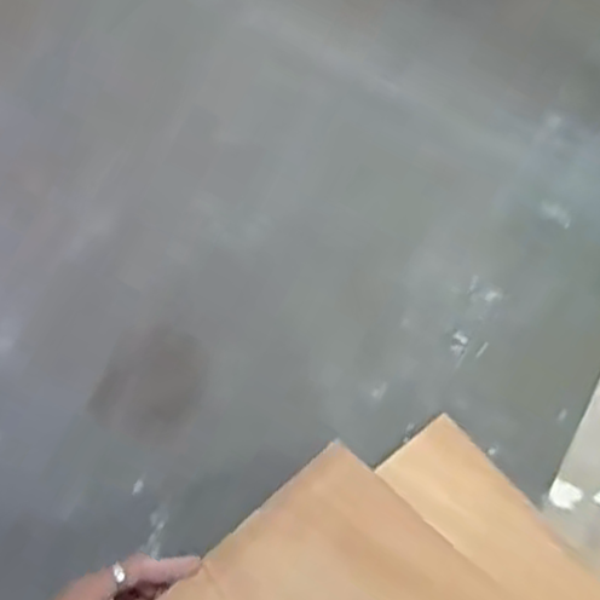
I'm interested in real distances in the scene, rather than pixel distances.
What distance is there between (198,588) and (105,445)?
0.350 metres

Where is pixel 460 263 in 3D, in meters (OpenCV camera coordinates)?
(0.194, -0.049, 1.068)

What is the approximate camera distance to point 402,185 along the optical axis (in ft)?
3.605

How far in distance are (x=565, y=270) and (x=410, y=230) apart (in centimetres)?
19.4

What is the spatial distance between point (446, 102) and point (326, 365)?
16.59 inches

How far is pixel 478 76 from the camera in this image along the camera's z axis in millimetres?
1168

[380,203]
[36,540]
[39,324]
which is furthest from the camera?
[380,203]

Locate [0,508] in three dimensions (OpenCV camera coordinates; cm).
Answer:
(-31.3, 21.6, 86.1)

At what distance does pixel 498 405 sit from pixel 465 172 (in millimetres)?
307

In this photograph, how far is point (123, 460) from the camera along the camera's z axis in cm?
90.0

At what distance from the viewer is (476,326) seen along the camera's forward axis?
3.414 feet

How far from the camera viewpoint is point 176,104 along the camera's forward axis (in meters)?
1.128

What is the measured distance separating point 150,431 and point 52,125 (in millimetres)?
458

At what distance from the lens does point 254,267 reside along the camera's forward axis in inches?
40.00

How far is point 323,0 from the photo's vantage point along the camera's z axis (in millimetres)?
1184

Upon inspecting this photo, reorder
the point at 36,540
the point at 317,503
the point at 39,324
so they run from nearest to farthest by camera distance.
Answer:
the point at 317,503 < the point at 36,540 < the point at 39,324

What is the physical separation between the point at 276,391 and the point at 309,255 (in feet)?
0.602

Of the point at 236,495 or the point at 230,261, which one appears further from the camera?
the point at 230,261

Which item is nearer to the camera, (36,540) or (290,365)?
(36,540)

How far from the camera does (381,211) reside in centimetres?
108.5

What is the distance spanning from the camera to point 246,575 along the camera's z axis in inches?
24.80

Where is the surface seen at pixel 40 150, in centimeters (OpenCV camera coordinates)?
(-35.3, -20.3, 108.3)

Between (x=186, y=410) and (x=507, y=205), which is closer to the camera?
(x=186, y=410)
